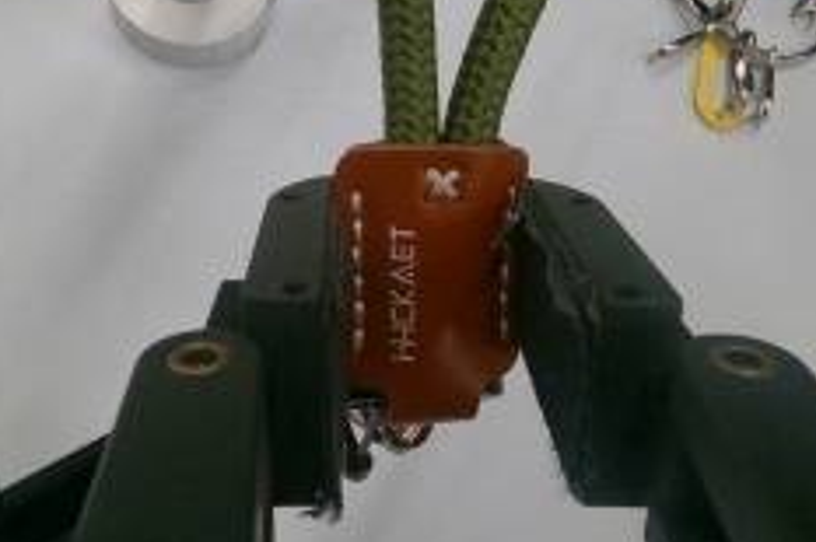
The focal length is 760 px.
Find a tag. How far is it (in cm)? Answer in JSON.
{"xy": [425, 194], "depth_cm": 10.2}
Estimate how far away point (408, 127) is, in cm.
10.2
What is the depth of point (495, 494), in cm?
26.4
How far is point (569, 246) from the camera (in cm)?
8.8
